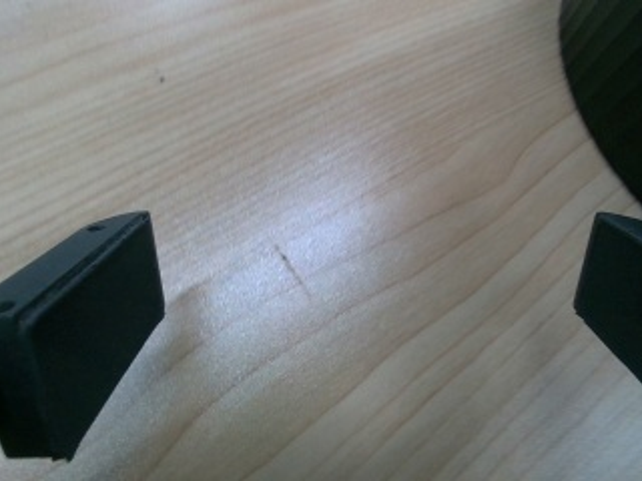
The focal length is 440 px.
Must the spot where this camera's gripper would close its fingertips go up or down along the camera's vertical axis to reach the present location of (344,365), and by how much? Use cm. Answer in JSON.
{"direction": "down", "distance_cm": 2.7}

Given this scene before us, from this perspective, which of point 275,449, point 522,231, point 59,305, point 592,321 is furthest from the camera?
point 522,231

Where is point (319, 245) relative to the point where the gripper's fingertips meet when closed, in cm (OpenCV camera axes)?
(-1.7, -0.5, 1.3)

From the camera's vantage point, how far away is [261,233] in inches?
4.91

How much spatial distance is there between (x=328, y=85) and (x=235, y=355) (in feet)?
0.30

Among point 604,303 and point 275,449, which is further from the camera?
point 275,449

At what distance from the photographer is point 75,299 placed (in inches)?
2.59

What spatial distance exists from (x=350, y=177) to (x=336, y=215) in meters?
0.01

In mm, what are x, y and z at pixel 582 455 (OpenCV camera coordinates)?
(70, 58, 112)

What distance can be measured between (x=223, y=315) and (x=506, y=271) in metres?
0.08

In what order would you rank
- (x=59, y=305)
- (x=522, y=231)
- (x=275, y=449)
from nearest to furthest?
(x=59, y=305) < (x=275, y=449) < (x=522, y=231)

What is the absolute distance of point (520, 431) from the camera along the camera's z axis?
0.11 m

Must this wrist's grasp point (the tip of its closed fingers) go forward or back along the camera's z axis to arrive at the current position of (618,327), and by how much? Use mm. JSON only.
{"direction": "back", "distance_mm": 34}

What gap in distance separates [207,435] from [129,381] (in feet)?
0.08

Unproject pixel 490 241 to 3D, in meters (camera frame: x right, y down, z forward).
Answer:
(0.052, 0.000, 0.131)

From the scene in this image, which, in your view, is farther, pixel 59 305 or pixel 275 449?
pixel 275 449

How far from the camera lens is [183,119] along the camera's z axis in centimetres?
13.4

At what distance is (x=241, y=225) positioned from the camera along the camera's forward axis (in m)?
0.12

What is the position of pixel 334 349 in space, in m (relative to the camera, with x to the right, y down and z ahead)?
(0.004, 0.029, 0.116)

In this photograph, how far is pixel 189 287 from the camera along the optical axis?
0.386 feet

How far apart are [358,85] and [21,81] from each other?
0.338ft

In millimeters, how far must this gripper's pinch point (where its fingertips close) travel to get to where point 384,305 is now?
15

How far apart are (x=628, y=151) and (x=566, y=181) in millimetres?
21

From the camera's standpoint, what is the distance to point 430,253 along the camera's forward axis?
0.13m

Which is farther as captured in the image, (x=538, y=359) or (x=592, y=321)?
(x=538, y=359)

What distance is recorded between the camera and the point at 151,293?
87mm

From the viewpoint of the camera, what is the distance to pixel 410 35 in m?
0.15
